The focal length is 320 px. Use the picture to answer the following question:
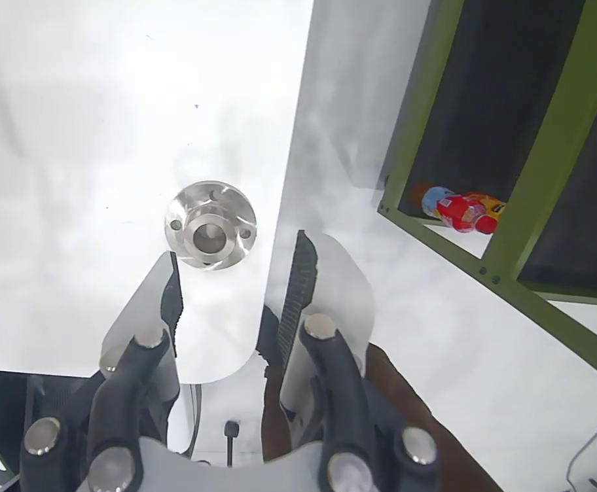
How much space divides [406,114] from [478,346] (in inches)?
31.01

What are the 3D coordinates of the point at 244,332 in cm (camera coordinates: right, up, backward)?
(-4.1, -6.5, -23.0)

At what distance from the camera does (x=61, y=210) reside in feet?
0.563

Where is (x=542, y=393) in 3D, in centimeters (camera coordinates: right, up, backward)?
(92.1, -55.6, -126.7)

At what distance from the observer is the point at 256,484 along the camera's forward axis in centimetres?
5.4

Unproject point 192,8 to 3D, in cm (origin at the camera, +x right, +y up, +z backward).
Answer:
(-5.2, 11.7, -14.8)

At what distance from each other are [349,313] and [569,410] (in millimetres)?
1788

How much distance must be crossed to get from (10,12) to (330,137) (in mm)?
684

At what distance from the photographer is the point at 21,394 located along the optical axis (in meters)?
0.600

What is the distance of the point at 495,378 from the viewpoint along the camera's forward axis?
1.179 metres

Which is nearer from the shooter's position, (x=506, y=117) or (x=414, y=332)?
(x=506, y=117)

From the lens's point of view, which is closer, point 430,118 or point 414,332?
point 430,118

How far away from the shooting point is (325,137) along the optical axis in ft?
2.509

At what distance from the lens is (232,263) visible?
194 mm

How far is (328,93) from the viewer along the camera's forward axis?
735mm

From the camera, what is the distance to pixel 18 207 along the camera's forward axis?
16.5 cm

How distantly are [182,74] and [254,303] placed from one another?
0.486ft

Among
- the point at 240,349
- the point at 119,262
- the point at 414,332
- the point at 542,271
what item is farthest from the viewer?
the point at 414,332

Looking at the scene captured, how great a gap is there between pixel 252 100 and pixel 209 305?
13.5cm

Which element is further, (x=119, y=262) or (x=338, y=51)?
(x=338, y=51)

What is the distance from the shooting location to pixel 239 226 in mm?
185

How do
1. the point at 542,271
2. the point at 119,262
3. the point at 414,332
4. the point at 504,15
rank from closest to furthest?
1. the point at 119,262
2. the point at 542,271
3. the point at 504,15
4. the point at 414,332

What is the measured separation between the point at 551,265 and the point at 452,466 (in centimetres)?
33.4
